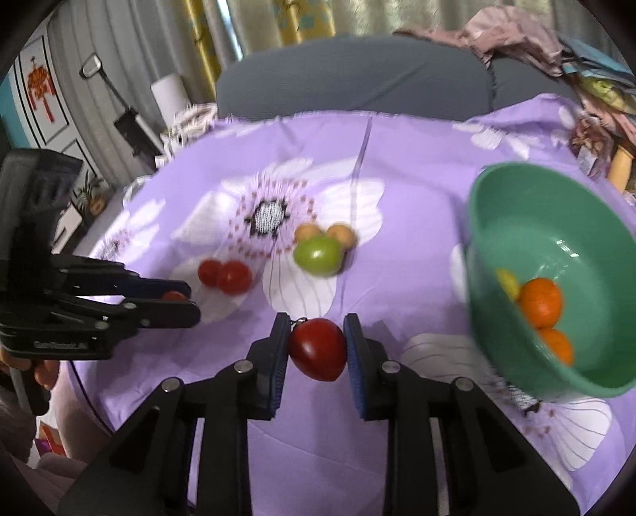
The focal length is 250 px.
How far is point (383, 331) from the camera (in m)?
0.153
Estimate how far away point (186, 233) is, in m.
0.249
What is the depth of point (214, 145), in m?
0.489
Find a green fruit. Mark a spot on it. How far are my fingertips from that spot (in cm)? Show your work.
Where the fingertips would meet: pixel (321, 327), depth: about 12.9 cm
Green fruit: pixel (318, 255), depth: about 19.4 cm
Ahead = object depth - fingertip depth = 19.4 - 12.9 = 6.5 cm
Right of the fingertips: about -0.1 cm
Down from the fingertips: about -4.0 cm
Straight-line distance = sqrt(ahead^2 + right^2 + down^2) = sqrt(6.5^2 + (-0.1)^2 + (-4.0)^2) = 7.6 cm
